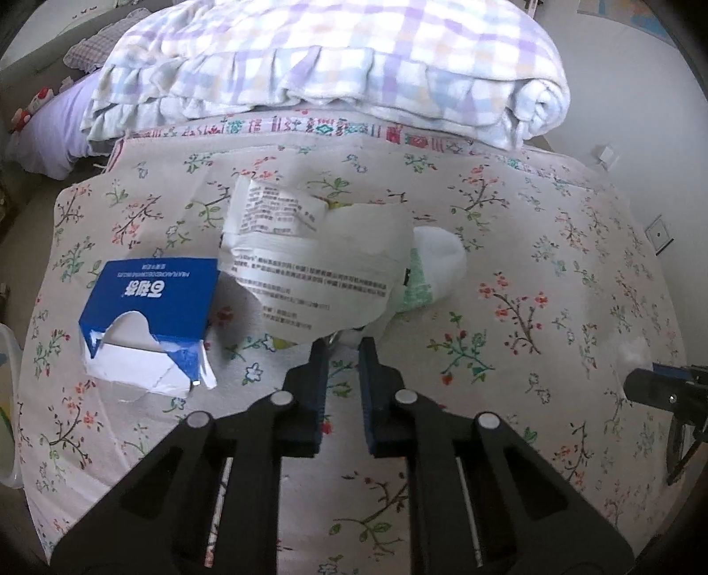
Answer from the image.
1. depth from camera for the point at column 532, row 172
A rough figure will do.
25 cm.
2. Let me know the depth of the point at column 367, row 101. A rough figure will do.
20 cm.
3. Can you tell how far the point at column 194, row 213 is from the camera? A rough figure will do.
17 cm.
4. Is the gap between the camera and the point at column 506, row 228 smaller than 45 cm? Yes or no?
Yes.
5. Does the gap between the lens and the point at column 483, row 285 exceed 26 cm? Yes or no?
No.
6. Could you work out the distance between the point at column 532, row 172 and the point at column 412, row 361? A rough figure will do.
28 cm.
